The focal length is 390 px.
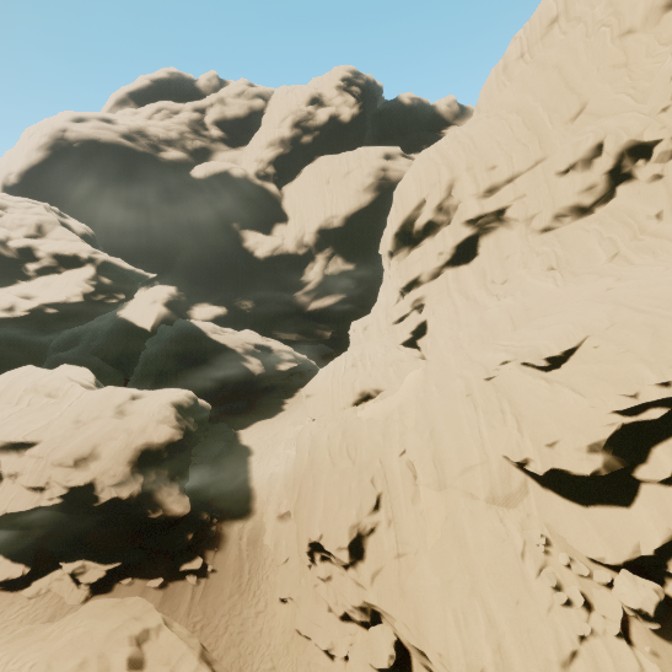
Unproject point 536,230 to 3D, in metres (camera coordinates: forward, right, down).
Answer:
(27.39, 13.76, -7.21)

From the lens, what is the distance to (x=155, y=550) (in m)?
19.8

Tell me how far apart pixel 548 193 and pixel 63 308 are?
4136 cm

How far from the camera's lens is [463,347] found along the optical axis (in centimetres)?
2626

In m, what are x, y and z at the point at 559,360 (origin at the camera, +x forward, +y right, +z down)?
(17.11, 9.71, 1.09)

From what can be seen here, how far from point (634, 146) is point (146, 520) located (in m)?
32.7

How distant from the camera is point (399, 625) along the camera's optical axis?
1405 centimetres

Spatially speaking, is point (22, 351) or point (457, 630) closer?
point (457, 630)

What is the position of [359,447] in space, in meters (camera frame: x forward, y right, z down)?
(21.44, 1.29, 6.18)

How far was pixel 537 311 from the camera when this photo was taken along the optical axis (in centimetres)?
2244

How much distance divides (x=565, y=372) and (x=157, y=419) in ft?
76.7

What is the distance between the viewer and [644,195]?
71.9 feet

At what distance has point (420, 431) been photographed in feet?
68.0

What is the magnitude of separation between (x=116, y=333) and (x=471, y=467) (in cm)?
6413

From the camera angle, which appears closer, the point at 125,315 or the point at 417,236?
the point at 417,236

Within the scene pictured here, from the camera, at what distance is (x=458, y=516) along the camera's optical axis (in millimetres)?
15518

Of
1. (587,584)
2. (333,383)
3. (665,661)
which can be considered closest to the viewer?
(665,661)

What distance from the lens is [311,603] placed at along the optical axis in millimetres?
17139

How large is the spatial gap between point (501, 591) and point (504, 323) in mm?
14792

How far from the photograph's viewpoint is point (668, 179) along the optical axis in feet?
67.8

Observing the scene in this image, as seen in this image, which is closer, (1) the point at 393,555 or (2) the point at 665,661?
(2) the point at 665,661

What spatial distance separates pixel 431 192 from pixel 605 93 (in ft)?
41.2

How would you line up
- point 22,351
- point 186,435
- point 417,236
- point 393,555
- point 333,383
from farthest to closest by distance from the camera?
point 22,351 → point 417,236 → point 333,383 → point 186,435 → point 393,555
